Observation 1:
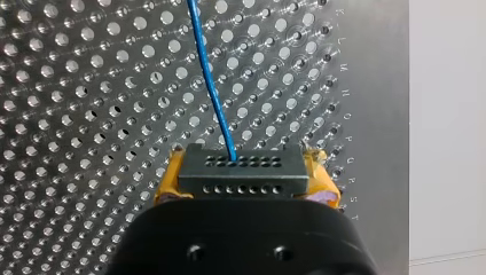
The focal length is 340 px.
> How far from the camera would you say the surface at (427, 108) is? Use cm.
46.4 centimetres
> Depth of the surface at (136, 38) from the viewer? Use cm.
26.9 centimetres
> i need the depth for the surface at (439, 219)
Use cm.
96.1 centimetres
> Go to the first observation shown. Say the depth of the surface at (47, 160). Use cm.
30.1 centimetres
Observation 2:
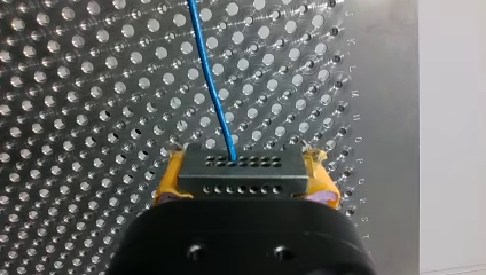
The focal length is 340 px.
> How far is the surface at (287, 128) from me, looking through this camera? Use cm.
31.3 centimetres
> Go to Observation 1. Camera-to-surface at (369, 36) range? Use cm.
27.9 centimetres
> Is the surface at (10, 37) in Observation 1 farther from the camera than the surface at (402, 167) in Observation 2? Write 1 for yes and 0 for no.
0
